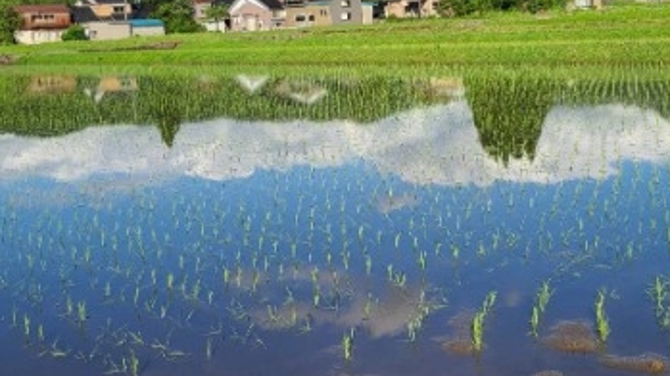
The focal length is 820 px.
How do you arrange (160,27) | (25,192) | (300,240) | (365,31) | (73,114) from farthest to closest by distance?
(160,27)
(365,31)
(73,114)
(25,192)
(300,240)

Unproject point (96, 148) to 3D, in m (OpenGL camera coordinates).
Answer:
(-5.06, 0.86, -17.84)

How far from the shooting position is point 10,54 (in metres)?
54.5

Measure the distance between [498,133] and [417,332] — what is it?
10.2 meters

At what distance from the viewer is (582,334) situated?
21.2ft

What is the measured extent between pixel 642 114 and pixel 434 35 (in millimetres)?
23120

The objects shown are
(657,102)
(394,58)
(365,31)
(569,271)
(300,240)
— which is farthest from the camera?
(365,31)

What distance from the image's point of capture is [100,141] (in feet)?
62.1

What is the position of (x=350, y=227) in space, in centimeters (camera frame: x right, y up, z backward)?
(20, -49, -1031)

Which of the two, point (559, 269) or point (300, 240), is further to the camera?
point (300, 240)

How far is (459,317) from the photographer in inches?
277

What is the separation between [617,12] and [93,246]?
3349 cm

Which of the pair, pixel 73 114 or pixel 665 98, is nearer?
pixel 665 98

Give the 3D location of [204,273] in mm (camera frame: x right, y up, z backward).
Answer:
(-1375, -899, -8864)

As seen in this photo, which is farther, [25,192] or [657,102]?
[657,102]

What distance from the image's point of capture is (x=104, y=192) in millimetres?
13400

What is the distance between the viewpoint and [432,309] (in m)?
7.29

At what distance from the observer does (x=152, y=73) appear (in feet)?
130

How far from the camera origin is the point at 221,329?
7211 millimetres

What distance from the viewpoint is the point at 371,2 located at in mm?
70308

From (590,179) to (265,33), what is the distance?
135ft

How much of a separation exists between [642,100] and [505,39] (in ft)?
57.0

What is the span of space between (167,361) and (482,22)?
3745 centimetres
